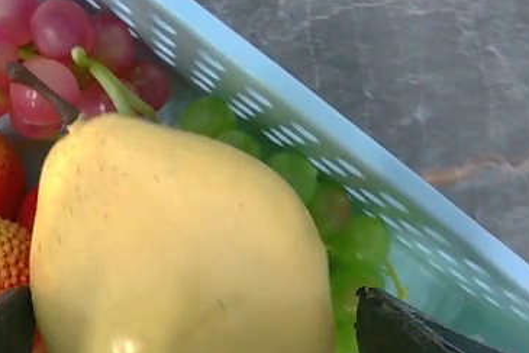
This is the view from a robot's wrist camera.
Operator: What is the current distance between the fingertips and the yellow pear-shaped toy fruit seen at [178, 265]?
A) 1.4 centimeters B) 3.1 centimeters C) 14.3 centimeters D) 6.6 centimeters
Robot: B
